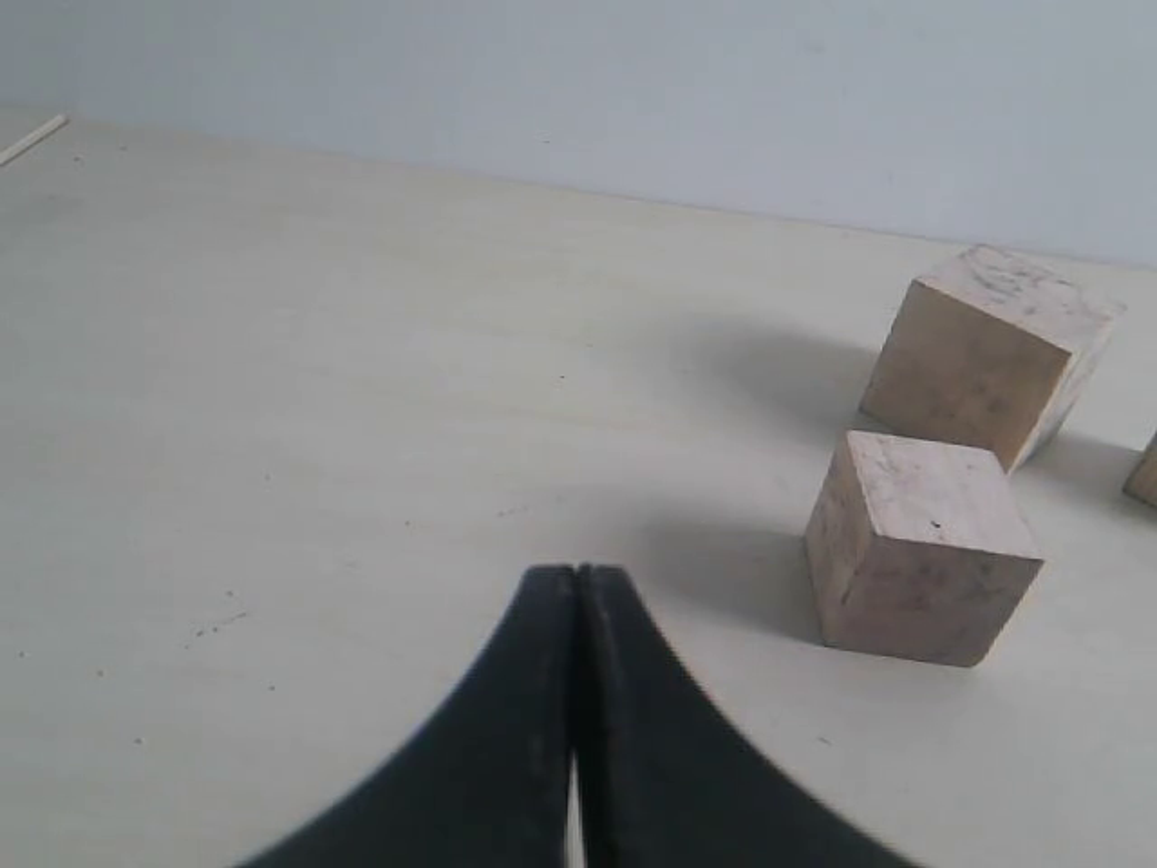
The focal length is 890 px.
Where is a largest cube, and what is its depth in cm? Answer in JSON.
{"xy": [991, 353], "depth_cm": 40.6}
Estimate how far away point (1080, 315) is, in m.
0.409
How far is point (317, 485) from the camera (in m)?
0.382
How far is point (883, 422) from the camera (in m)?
0.456
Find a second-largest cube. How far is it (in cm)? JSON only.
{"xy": [919, 547], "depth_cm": 30.0}
